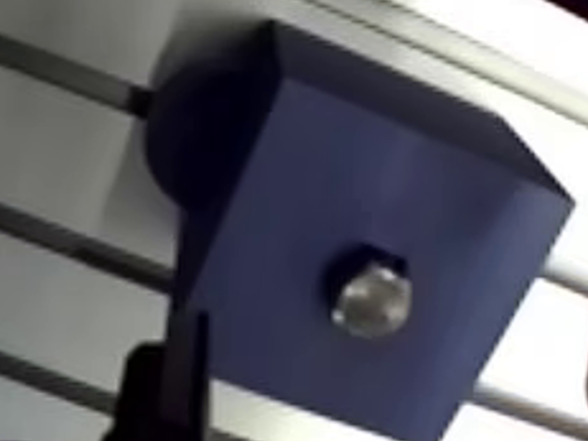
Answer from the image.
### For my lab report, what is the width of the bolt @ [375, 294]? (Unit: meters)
roughly 0.018 meters

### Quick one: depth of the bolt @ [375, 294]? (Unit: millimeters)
roughly 218 millimeters

